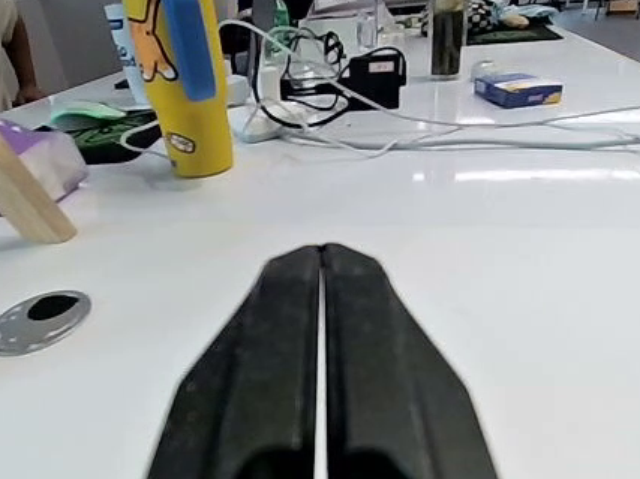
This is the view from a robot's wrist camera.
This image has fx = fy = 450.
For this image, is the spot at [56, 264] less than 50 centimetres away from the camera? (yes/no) Yes
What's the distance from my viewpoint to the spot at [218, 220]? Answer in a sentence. The image puts the spot at [218, 220] at a depth of 39.0 centimetres.
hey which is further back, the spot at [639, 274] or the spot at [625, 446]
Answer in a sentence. Of the spot at [639, 274] and the spot at [625, 446], the one sitting further away is the spot at [639, 274].
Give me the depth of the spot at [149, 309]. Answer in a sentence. The camera's distance to the spot at [149, 309] comes out to 28.2 centimetres.
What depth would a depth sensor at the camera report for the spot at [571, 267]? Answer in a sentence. From the viewpoint of this photo, the spot at [571, 267] is 28.9 centimetres away.
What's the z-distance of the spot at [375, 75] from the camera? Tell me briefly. The depth of the spot at [375, 75] is 64.4 centimetres.
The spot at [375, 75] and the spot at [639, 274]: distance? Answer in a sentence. The spot at [639, 274] lies at a distance from the spot at [375, 75] of about 46.0 centimetres.
